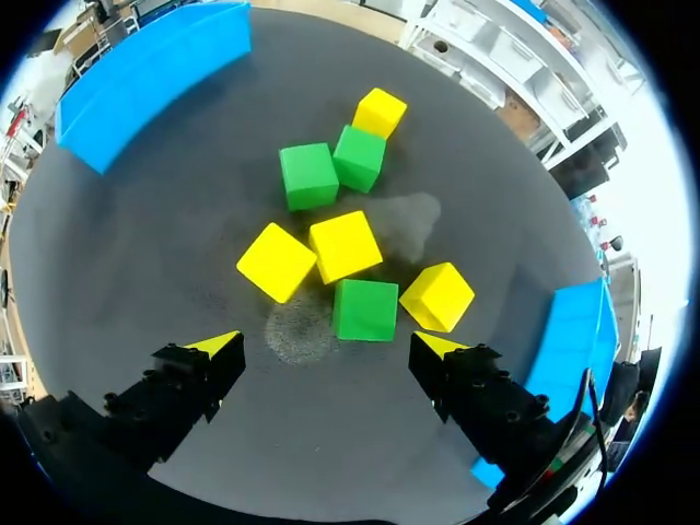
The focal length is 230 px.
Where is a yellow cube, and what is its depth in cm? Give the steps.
Position in the image: (276, 261)
Edges: (253, 243), (301, 282)
Apparent size = √((301 − 253)² + (282 − 243)²) = 62 px
Actual size ≈ 3.0 cm
Depth = focal length × actual size / apparent size = 230 × 3.0 / 62 = 11.1 cm
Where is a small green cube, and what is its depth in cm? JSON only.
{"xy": [358, 155], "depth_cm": 12.9}
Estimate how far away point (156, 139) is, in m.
0.142
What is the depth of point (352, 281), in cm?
11.0
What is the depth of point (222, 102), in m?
0.158
